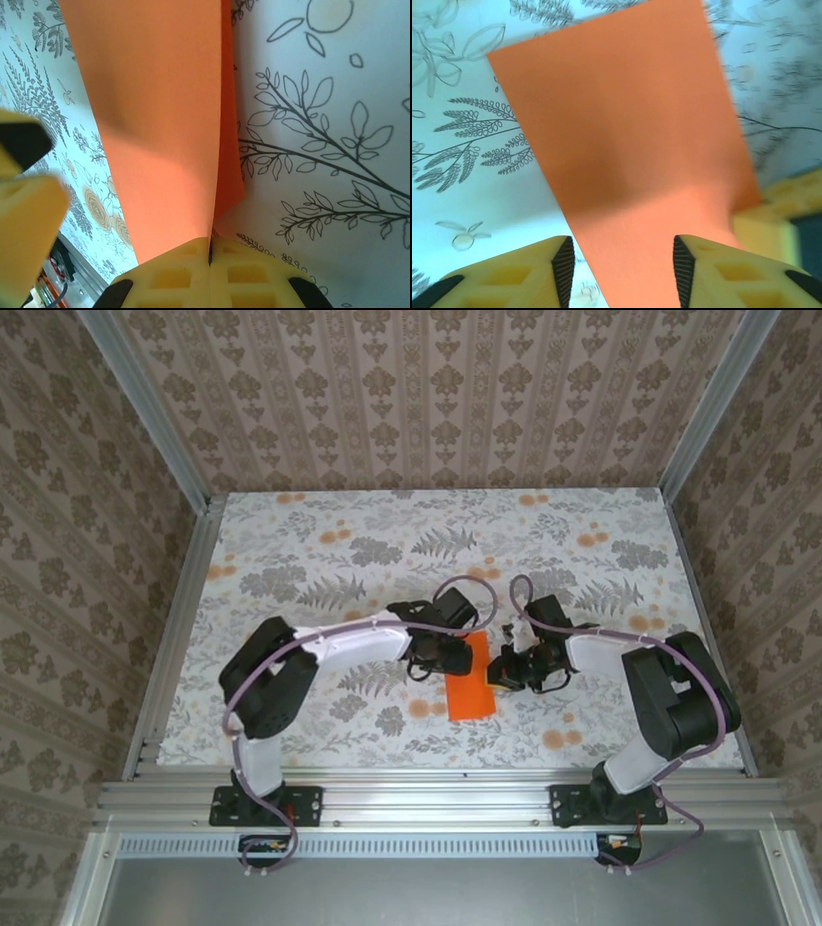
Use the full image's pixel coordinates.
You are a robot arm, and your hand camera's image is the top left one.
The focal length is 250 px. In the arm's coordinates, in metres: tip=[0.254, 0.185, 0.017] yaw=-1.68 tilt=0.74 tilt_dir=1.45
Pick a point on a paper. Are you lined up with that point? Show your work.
Paper: at (153, 128)
Spot straight below the gripper: (225, 235)
Error right in the picture ~ -0.035 m
Error up in the picture ~ 0.037 m
Picture right, in the arm's axes = (cos(yaw), sin(yaw)) = (cos(-1.68), sin(-1.68)) = (-0.109, -0.994)
Picture up, in the arm's axes = (-sin(yaw), cos(yaw)) = (0.994, -0.109)
Move = error right * picture right + error up * picture up = -0.035 * (-0.109, -0.994) + 0.037 * (0.994, -0.109) = (0.041, 0.031) m
New position = tip + move = (0.254, 0.185) + (0.041, 0.031) = (0.295, 0.216) m
Distance to move = sqrt(0.041**2 + 0.031**2) = 0.051 m
Lined up (within 0.02 m)? 0.051 >= 0.02, so no
